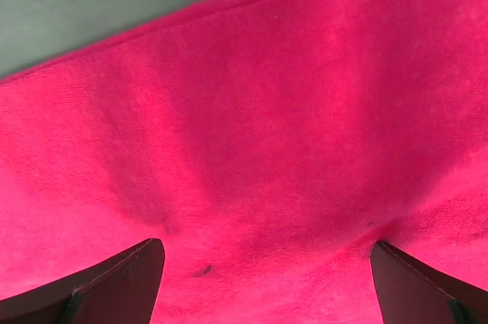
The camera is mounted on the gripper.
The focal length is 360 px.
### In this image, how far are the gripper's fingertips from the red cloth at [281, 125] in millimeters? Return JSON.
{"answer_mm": 54}

